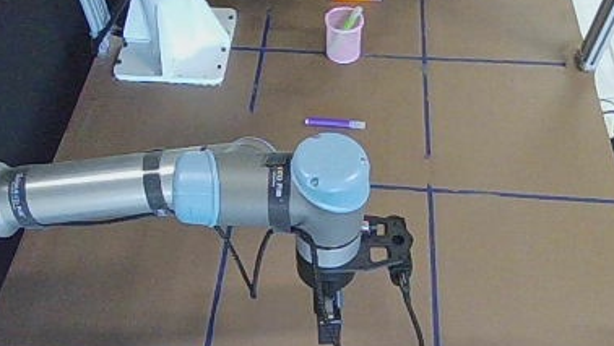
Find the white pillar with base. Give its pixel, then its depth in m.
(172, 34), 1.383 m
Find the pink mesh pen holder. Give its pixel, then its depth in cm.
(343, 33), 138.2 cm
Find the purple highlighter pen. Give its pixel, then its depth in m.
(351, 124), 1.335 m
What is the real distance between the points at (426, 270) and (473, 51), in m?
0.64
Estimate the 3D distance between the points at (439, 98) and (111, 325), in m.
0.86
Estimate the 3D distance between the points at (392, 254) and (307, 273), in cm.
10.1
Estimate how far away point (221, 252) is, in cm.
115.3
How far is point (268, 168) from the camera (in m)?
0.59
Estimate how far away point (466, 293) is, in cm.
110.4
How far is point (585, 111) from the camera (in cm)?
136.4
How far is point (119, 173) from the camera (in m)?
0.71
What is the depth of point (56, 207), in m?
0.72
